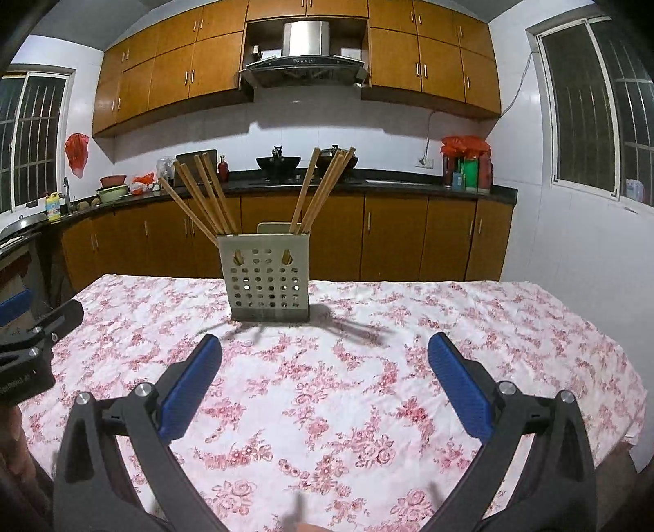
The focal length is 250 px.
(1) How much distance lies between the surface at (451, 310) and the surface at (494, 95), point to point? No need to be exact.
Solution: ~7 ft
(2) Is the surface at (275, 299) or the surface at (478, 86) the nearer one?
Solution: the surface at (275, 299)
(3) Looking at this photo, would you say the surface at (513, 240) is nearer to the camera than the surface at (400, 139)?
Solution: yes
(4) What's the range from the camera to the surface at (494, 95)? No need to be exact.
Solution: ~4 ft
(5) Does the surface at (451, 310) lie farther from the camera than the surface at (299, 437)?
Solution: yes
